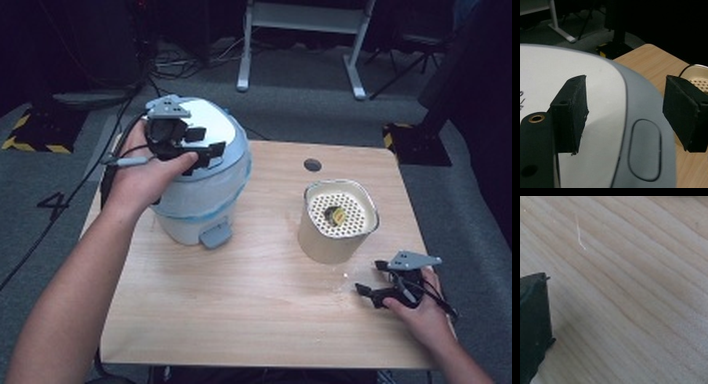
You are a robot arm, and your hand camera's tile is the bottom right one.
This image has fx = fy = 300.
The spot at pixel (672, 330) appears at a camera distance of ten centimetres.
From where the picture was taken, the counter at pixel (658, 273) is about eleven centimetres away.
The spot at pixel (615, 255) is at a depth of twelve centimetres.
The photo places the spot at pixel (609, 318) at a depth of eleven centimetres.
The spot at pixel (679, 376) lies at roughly ten centimetres from the camera.
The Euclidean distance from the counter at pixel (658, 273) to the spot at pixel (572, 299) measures three centimetres.
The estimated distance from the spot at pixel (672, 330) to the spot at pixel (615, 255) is four centimetres.
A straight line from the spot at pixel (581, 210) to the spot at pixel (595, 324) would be five centimetres long.
